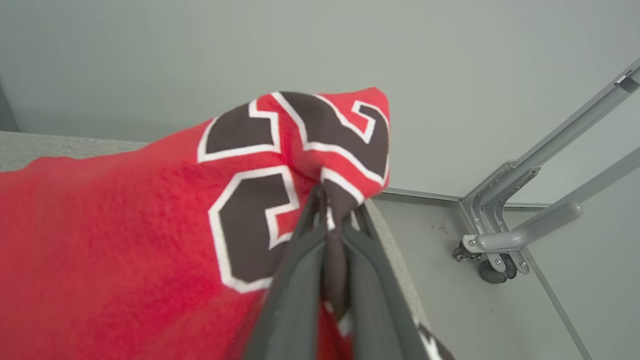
- range to the surface at (34, 85): 394 millimeters.
- the surface at (620, 63) range from camera: 505 millimeters.
- dist the surface at (598, 85) to the surface at (34, 85): 950 millimeters.
- the surface at (99, 48) vs the surface at (51, 143) closest: The surface at (51, 143).
- closer: the surface at (243, 7) or the surface at (598, 85): The surface at (243, 7).
- the surface at (232, 74) depth from viewpoint: 432 millimeters.
